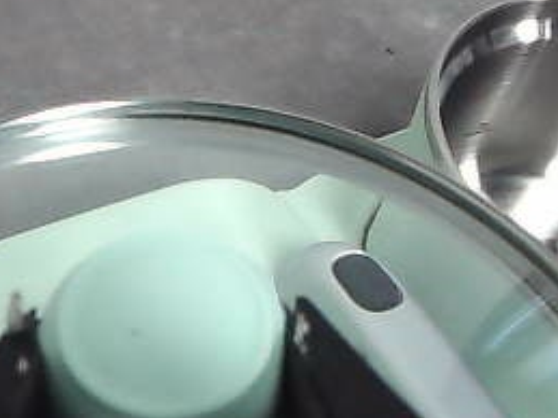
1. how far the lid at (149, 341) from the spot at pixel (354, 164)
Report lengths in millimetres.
roughly 87 millimeters
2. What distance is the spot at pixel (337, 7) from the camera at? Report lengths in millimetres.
roughly 573 millimeters
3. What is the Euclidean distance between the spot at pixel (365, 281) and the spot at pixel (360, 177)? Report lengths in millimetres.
roughly 121 millimeters
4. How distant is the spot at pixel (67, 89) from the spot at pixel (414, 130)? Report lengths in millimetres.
roughly 213 millimeters
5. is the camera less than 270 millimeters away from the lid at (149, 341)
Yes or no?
yes
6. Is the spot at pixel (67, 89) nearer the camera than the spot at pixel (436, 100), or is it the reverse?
the spot at pixel (436, 100)
